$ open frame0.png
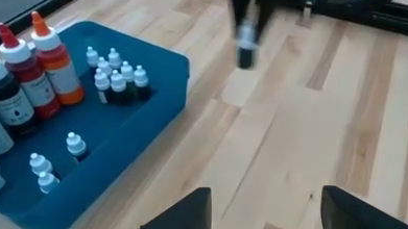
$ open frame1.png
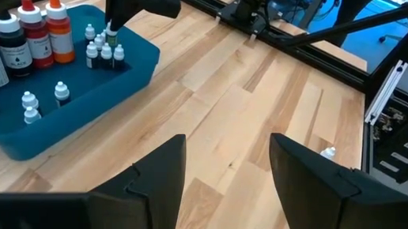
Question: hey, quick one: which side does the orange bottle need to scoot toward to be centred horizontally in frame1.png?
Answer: right

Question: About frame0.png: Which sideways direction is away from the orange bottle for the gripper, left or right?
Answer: right

